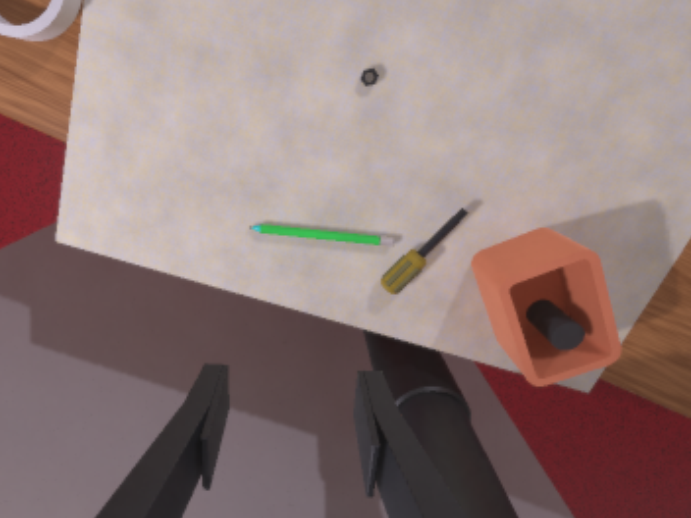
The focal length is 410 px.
Compute the depth of the bin @ 554,287 in camera coordinates.
Options: 2765 mm | 430 mm | 799 mm | 1486 mm
Answer: 430 mm
Compute the depth of the surface at 497,293 in camera coordinates.
Options: 726 mm | 91 mm | 182 mm | 364 mm
Answer: 364 mm
Compute the depth of the pen @ 324,234 in camera coordinates.
Options: 380 mm | 214 mm
Answer: 380 mm
